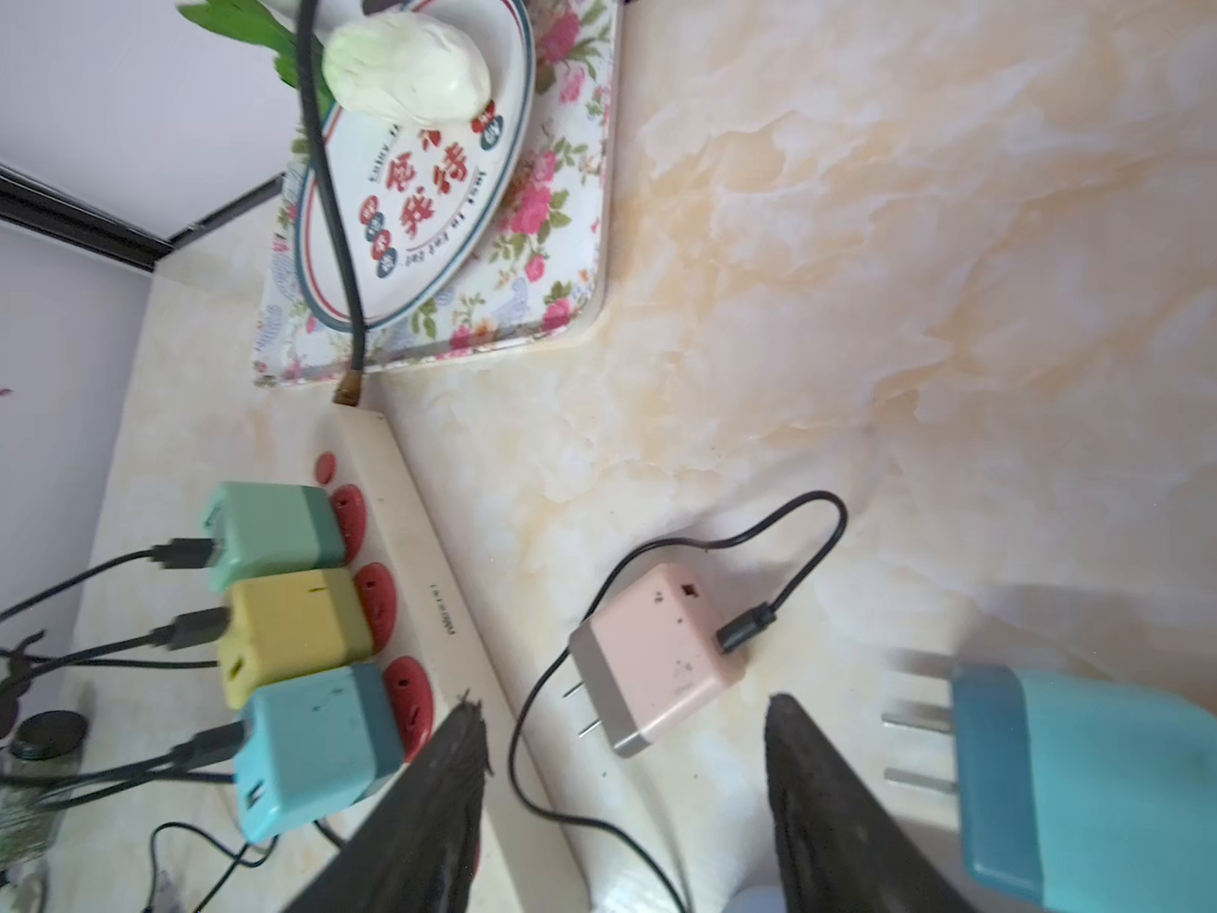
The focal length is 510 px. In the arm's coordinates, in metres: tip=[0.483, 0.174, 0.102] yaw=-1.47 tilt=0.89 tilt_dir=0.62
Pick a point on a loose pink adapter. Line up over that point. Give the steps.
Loose pink adapter: at (656, 655)
Where the gripper would land: (768, 674)
Gap right in the picture ≈ -0.028 m
Gap up in the picture ≈ 0.006 m
Picture right, in the arm's axes = (cos(yaw), sin(yaw)) = (cos(-1.47), sin(-1.47)) = (0.101, -0.995)
Picture up, in the arm's axes = (-sin(yaw), cos(yaw)) = (0.995, 0.101)
Move = gap right · picture right + gap up · picture up = -0.028 · (0.101, -0.995) + 0.006 · (0.995, 0.101) = (0.003, 0.028) m
Goal = tip + move = (0.483, 0.174) + (0.003, 0.028) = (0.486, 0.202) m
Distance to move = √(0.003² + 0.028²) = 0.028 m
Lined up before moving (within 0.02 m)? 0.028 ≥ 0.02, so no
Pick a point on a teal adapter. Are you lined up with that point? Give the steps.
Teal adapter: at (1097, 789)
Where the gripper would land: (768, 674)
Gap right in the picture ≈ 0.076 m
Gap up in the picture ≈ -0.013 m
Picture right, in the arm's axes = (cos(yaw), sin(yaw)) = (cos(-1.47), sin(-1.47)) = (0.101, -0.995)
Picture up, in the arm's axes = (-sin(yaw), cos(yaw)) = (0.995, 0.101)
Move = gap right · picture right + gap up · picture up = 0.076 · (0.101, -0.995) + (-0.013) · (0.995, 0.101) = (-0.005, -0.077) m
Goal = tip + move = (0.483, 0.174) + (-0.005, -0.077) = (0.478, 0.097) m
Distance to move = √((-0.005)² + (-0.077)²) = 0.077 m
Lined up (within 0.02 m)? 0.077 ≥ 0.02, so no
